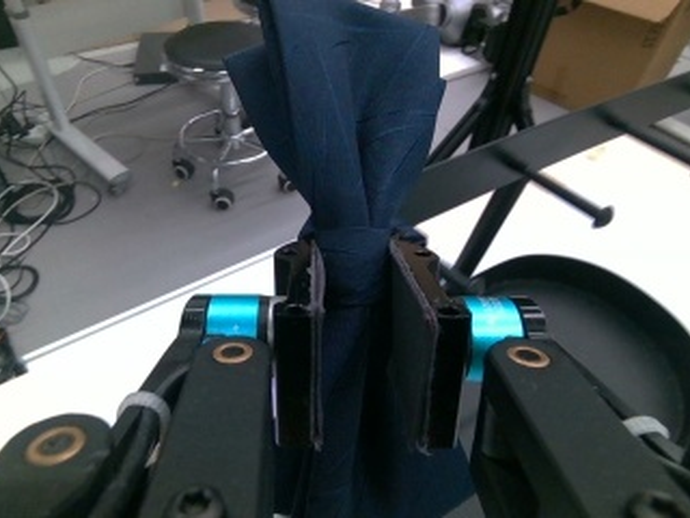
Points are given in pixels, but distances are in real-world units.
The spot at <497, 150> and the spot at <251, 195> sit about 135.4 centimeters from each other.
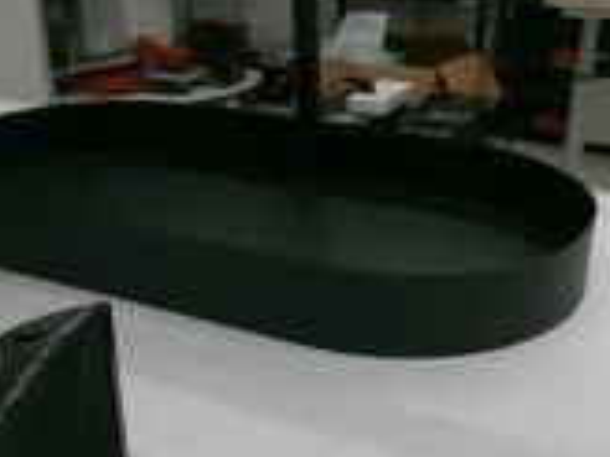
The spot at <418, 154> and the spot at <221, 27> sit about 270.0 centimeters from each other.
